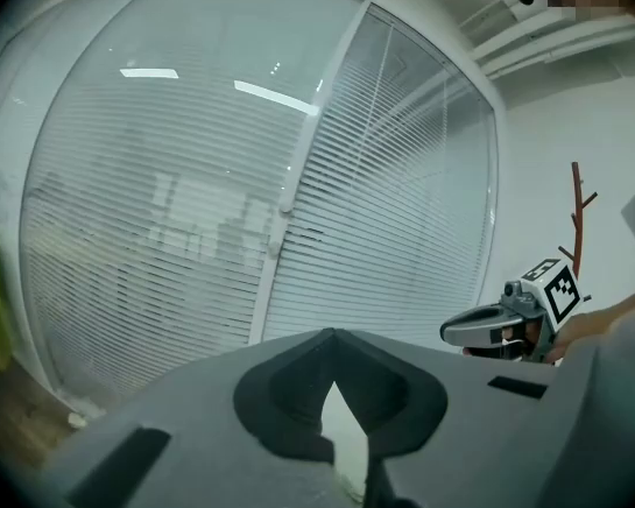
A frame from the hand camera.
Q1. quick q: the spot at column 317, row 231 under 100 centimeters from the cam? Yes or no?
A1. yes

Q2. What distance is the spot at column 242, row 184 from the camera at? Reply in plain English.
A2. The spot at column 242, row 184 sits 40.5 centimeters from the camera.

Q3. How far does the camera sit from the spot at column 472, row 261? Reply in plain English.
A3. The z-distance from the camera to the spot at column 472, row 261 is 75.1 centimeters.

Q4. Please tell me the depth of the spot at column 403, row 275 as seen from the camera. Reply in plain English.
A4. Seen from the camera, the spot at column 403, row 275 lies at a depth of 59.1 centimeters.

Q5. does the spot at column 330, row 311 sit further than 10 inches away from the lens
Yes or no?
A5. yes

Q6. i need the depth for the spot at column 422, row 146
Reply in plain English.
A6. The estimated depth of the spot at column 422, row 146 from the camera is 55.0 centimeters.

